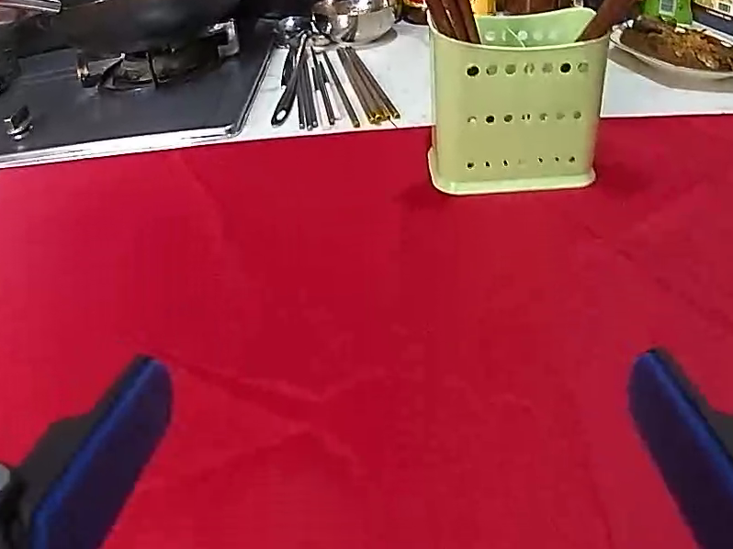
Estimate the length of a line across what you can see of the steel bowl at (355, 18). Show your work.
Actual span ≈ 11.7 cm
Opposite edges: (313, 18), (394, 18)
Span in the image = 394 - 313 = 81 px
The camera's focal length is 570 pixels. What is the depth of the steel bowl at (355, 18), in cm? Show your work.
Distance from the camera = focal length * actual span / span in the image = 570 * 11.7 / 81 = 82.3 cm
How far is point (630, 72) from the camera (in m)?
0.690
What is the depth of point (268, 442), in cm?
27.9
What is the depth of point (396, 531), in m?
0.236
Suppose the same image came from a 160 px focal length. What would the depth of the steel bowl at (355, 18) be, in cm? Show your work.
Distance from the camera = focal length * actual span / span in the image = 160 * 11.7 / 81 = 23.1 cm
